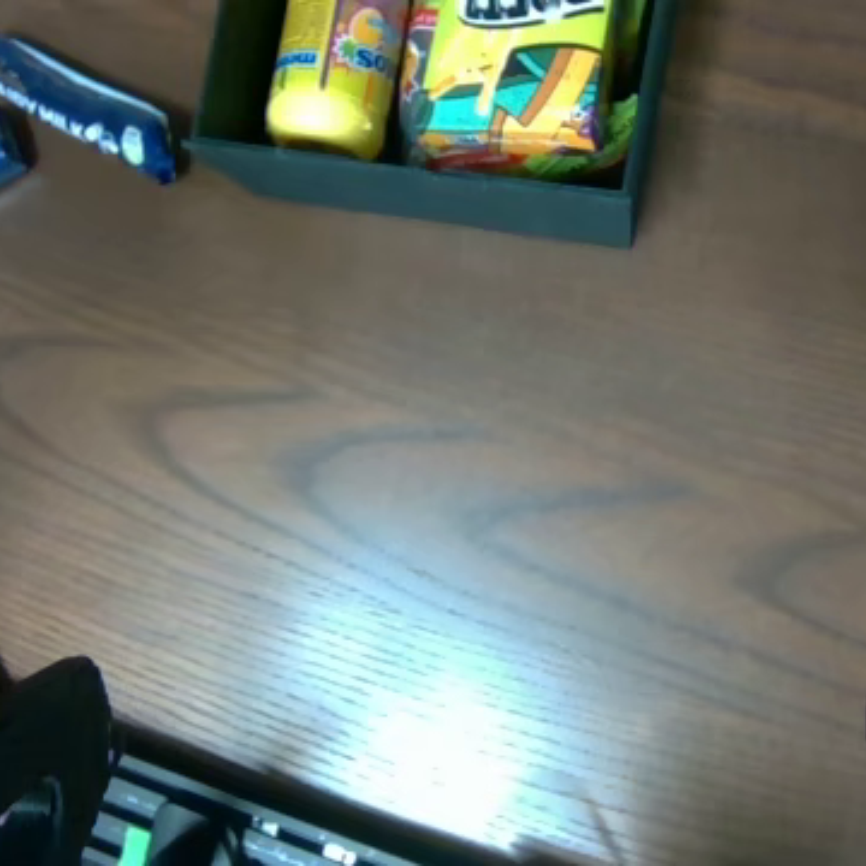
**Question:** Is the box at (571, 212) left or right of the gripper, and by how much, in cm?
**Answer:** right: 4.0

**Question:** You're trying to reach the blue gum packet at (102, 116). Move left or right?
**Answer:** left

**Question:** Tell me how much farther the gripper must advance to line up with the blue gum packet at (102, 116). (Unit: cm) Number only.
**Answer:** 36.8

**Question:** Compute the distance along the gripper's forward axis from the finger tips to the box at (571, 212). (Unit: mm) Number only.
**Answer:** 285

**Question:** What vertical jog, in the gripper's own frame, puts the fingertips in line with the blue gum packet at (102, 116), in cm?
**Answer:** up: 5.2

